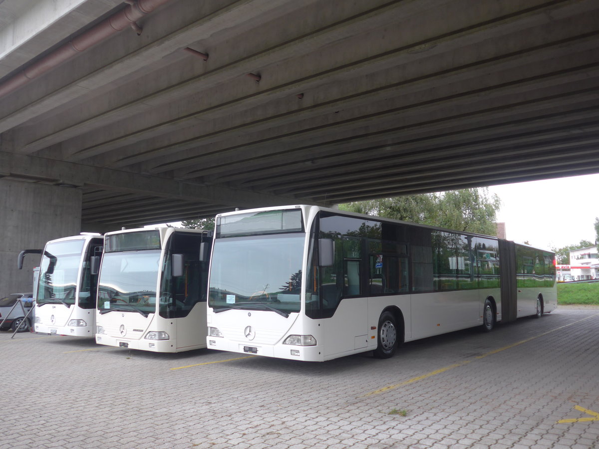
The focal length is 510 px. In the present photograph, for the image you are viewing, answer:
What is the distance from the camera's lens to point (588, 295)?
110 feet

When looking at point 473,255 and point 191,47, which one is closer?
point 191,47

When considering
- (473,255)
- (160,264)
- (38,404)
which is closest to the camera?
(38,404)

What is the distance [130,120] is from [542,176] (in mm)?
18575

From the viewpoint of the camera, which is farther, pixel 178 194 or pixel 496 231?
pixel 496 231

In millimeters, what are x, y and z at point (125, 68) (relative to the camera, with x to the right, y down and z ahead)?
(-4015, -3612, 11695)

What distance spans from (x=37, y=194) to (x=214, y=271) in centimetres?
1507

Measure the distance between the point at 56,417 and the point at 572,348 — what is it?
1105 centimetres

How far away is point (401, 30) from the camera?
10.5 m

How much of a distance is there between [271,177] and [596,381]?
19677 mm

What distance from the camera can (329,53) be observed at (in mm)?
11836

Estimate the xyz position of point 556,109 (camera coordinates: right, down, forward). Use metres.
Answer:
(7.51, -3.36, 14.81)

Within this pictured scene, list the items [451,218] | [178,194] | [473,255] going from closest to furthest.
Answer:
[473,255] → [178,194] → [451,218]

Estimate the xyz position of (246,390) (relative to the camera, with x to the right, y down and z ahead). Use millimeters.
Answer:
(-810, 2530, 7723)

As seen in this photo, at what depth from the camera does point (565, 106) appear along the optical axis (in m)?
14.6

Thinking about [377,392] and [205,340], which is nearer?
[377,392]

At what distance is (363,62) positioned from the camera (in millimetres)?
11273

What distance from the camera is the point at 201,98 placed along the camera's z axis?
1502 cm

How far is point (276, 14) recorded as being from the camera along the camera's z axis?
33.0ft

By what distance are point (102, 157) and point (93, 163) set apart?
454 millimetres

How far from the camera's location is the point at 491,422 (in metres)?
5.90

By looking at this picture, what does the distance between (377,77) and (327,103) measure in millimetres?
1815

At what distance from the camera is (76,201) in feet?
74.2
